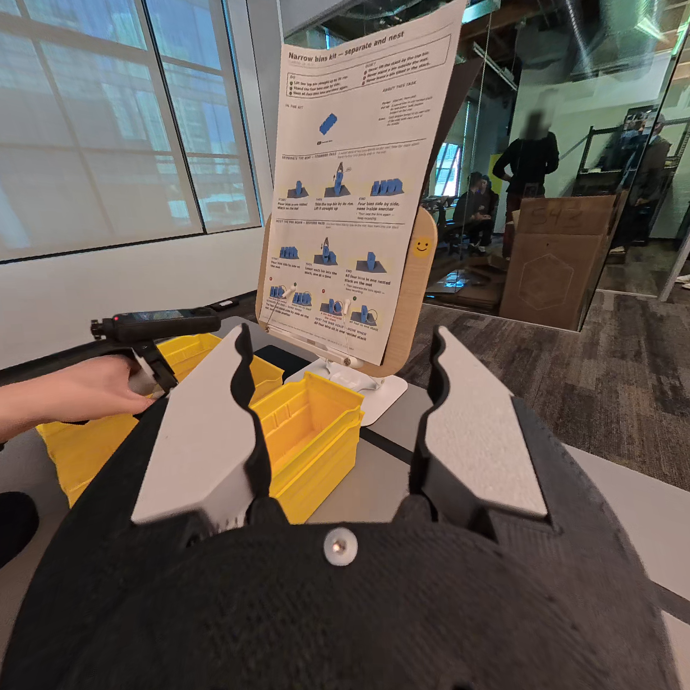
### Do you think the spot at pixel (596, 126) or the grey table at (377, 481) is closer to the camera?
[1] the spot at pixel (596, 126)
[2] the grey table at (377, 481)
2

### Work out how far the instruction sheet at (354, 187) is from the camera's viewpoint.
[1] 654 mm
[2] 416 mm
2

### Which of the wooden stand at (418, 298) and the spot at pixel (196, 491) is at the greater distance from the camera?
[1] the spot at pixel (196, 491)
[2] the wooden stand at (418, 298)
2

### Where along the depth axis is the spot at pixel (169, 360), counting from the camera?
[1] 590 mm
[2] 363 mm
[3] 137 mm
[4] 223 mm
1

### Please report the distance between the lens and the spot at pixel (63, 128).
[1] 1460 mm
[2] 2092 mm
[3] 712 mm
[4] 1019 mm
2

